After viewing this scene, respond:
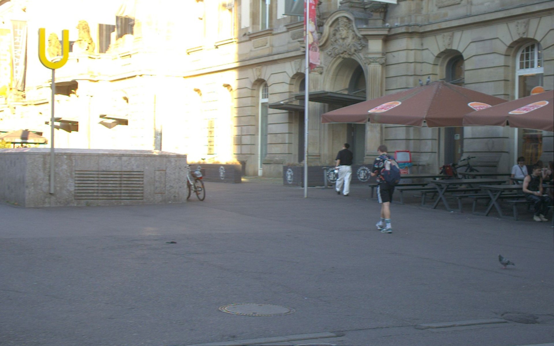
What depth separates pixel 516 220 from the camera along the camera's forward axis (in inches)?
900

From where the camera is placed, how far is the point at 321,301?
1074cm

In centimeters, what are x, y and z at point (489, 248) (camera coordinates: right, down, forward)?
(374, 137, 1725)

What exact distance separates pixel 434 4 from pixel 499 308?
26.4 m

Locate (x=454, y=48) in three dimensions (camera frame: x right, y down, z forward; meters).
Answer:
(6.25, -4.21, 34.53)

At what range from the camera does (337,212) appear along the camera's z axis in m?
24.0

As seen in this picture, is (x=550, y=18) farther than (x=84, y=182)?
Yes

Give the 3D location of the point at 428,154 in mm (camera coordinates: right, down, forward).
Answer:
(5530, -556, 35724)

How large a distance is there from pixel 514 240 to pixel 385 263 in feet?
17.6

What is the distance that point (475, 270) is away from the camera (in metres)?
13.9

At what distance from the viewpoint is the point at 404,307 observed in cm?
1051

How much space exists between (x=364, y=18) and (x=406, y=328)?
95.5ft

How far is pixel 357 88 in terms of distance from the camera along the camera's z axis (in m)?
40.3

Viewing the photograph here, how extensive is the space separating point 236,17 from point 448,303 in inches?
1646

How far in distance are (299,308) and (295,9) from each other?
3145 cm

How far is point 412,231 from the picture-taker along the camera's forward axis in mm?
19887

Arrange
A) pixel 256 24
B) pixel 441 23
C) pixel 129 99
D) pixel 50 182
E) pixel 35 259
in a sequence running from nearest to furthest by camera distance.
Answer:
pixel 35 259
pixel 50 182
pixel 441 23
pixel 256 24
pixel 129 99

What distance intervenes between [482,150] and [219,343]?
26.1m

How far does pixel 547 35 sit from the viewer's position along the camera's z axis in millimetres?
30460

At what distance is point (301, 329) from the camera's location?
9088 mm

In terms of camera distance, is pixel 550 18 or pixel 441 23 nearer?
pixel 550 18

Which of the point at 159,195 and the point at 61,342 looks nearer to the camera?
the point at 61,342

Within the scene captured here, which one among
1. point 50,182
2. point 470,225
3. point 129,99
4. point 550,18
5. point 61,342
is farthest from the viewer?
point 129,99
